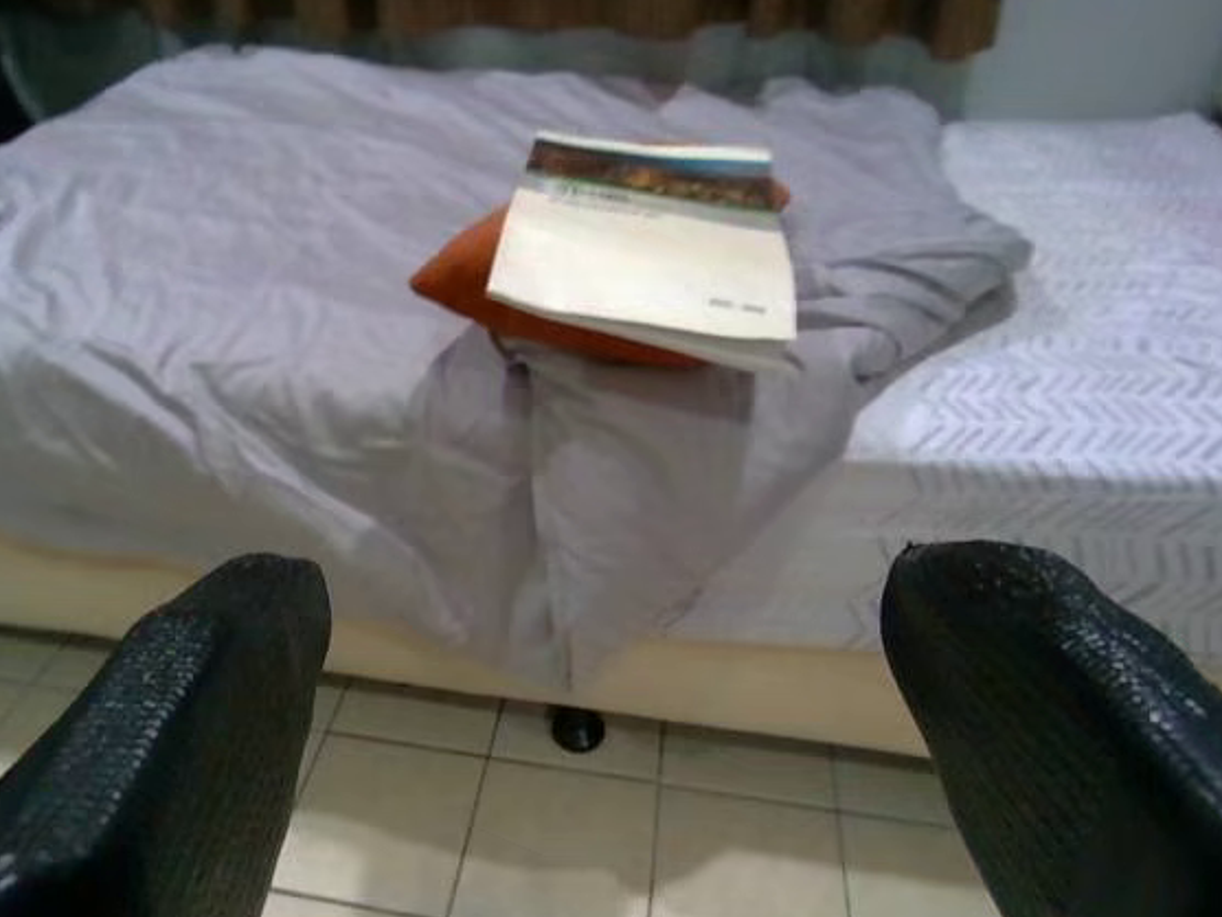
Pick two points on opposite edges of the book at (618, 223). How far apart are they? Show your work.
Real size ≈ 19.9 cm
Edges: (514, 196), (792, 270)
Size in the image = sqrt((792 - 514)^2 + (270 - 196)^2) = 288 px
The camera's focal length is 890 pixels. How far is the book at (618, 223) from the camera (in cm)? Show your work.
Distance = focal length * real size / size in the image = 890 * 19.9 / 288 = 61.5 cm
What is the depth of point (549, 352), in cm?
65.9
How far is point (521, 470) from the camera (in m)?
0.691
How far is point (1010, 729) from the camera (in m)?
0.076
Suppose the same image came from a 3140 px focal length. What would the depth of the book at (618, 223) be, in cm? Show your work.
Distance = focal length * real size / size in the image = 3140 * 19.9 / 288 = 217.0 cm
